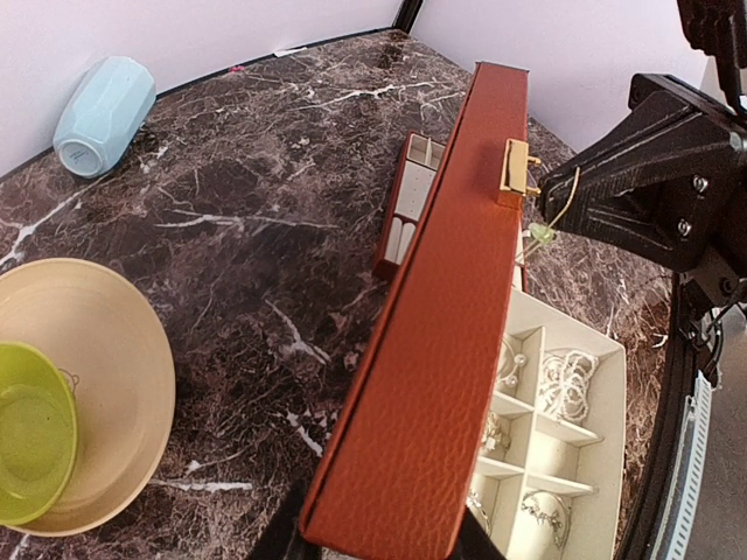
Q: Tell me: right or left, which direction moves the gripper away from the tan plate @ 71,308?
A: right
Q: is the tan plate @ 71,308 down or up from the lime-green bowl @ 37,405 in the frame
A: up
Q: Tell me: right or left, which direction moves the gripper toward the lime-green bowl @ 37,405?
A: left
